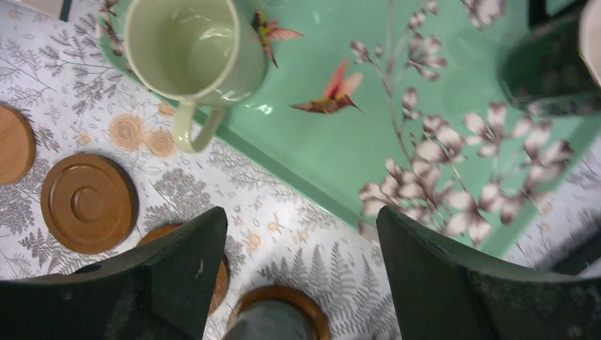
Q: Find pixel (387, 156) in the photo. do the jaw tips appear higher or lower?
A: In the photo, the jaw tips appear lower than pixel (387, 156).
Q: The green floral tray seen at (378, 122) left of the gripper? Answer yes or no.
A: no
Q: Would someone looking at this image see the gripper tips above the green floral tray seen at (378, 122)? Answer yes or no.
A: No.
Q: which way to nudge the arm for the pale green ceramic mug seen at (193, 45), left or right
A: Going by the photo, left.
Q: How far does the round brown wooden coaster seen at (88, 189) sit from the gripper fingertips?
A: I'd put it at 29cm.
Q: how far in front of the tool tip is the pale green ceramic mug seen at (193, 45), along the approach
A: Estimated 21cm.
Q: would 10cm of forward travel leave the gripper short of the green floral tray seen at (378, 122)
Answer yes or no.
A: yes
